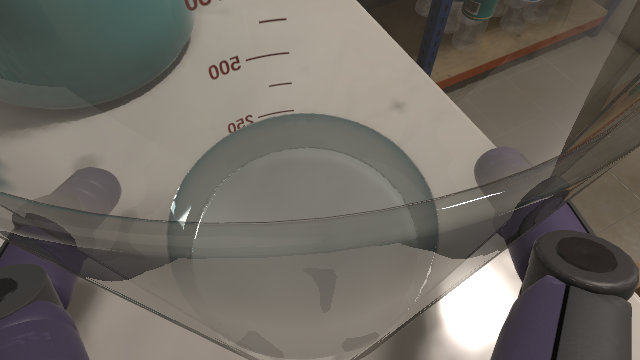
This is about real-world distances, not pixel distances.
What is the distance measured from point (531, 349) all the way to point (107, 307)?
164mm

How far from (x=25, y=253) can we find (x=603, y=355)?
11.6 centimetres

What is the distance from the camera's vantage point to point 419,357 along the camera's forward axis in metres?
0.156

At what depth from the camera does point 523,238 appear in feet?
0.316

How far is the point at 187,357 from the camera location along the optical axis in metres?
0.157

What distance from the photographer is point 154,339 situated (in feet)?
0.526

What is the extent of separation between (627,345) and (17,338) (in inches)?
4.15

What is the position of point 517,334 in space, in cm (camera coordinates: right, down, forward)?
(3.5, 2.7, 6.9)

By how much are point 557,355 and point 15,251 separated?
0.366ft

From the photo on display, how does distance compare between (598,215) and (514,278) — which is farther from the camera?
(598,215)

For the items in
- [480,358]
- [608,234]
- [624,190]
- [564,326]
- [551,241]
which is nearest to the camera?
[564,326]

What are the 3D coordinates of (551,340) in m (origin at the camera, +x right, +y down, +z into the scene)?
(0.038, 0.026, 0.065)

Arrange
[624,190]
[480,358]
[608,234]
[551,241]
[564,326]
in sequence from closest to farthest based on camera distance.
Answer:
[564,326], [551,241], [480,358], [608,234], [624,190]

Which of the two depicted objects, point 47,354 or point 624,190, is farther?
point 624,190

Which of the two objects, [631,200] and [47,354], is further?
[631,200]

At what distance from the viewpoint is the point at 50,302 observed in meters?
0.080

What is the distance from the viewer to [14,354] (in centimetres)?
6.5

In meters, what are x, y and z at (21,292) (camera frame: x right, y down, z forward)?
(-0.060, 0.023, 0.079)

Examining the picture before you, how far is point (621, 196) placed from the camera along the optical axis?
3.866ft

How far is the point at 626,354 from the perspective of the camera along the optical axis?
2.60 inches

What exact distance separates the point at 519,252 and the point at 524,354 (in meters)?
0.037

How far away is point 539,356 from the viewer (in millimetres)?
62
